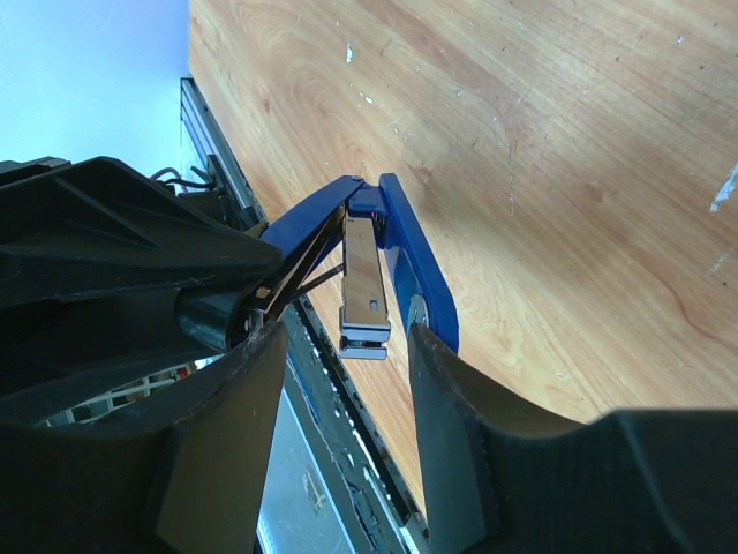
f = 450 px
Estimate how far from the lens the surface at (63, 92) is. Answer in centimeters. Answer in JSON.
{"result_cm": 70.3}

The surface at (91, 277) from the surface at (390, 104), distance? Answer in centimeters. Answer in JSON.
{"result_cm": 21.4}

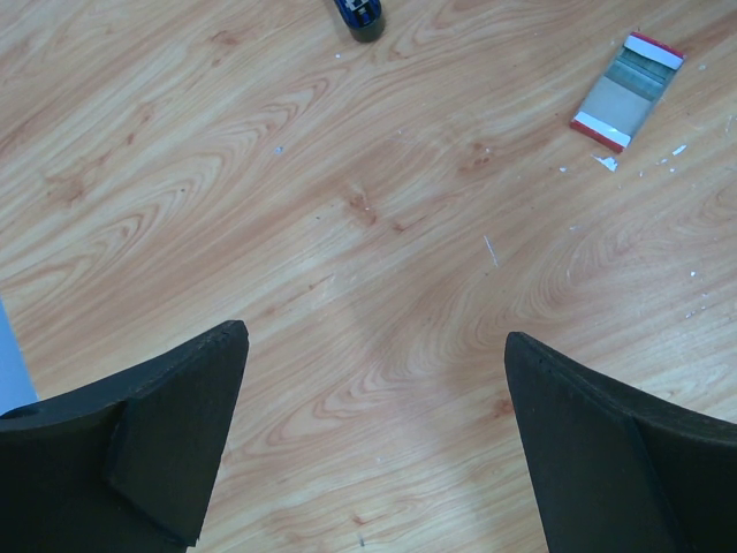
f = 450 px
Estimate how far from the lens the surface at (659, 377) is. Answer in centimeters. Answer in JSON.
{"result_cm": 27.8}

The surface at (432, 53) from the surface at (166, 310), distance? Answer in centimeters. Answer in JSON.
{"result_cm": 28.2}

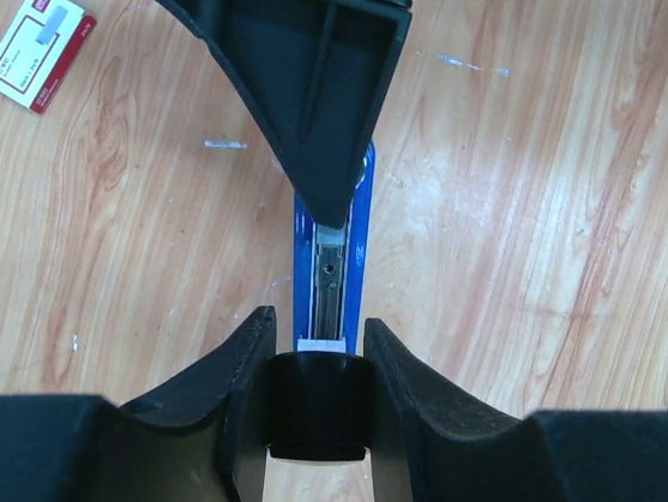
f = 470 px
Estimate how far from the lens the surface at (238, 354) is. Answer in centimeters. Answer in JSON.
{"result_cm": 10.4}

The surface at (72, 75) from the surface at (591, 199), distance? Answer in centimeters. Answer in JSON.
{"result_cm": 32.6}

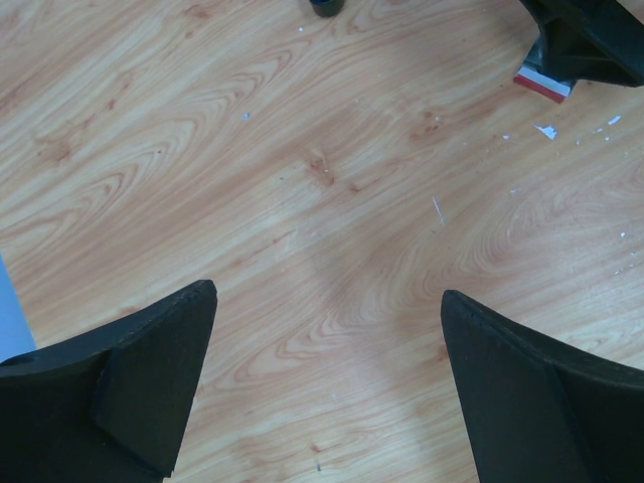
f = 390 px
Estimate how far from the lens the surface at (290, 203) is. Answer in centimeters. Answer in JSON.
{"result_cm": 31.9}

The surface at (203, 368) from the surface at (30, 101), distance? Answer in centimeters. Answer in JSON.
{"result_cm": 31.2}

